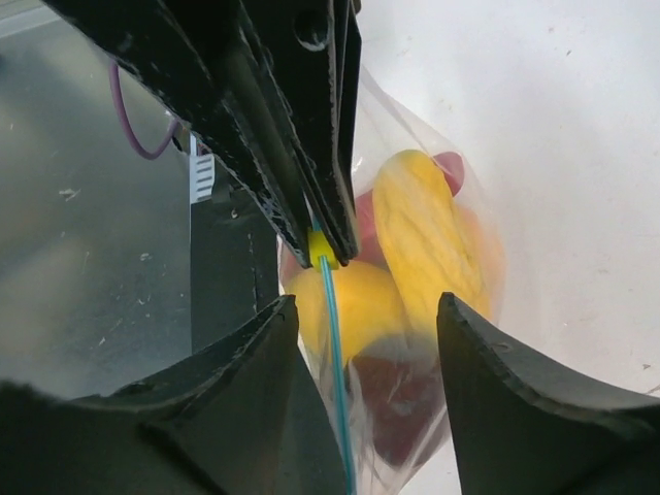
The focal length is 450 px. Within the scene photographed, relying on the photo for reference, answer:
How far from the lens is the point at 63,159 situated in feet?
1.82

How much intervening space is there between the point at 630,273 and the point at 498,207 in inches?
4.61

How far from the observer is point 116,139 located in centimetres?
54.2

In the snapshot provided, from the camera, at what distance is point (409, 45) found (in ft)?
1.56

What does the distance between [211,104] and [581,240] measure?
1.113ft

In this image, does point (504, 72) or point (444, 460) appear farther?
point (504, 72)

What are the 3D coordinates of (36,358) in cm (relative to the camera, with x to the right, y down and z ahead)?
(-28.6, 10.9, 46.0)

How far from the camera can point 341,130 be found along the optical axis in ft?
0.49

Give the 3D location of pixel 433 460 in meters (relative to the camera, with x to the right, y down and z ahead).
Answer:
(0.017, 0.035, 0.071)

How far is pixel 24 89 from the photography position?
624 mm

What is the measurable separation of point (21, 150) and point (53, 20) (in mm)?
219

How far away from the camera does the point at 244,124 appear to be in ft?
0.38

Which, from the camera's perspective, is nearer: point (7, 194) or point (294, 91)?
point (294, 91)

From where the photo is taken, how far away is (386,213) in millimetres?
226

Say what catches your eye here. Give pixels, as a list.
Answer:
- zipper [335, 351]

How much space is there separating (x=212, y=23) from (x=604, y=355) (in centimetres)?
34.5

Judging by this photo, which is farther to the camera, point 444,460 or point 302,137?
point 302,137

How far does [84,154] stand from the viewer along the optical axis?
0.55 metres
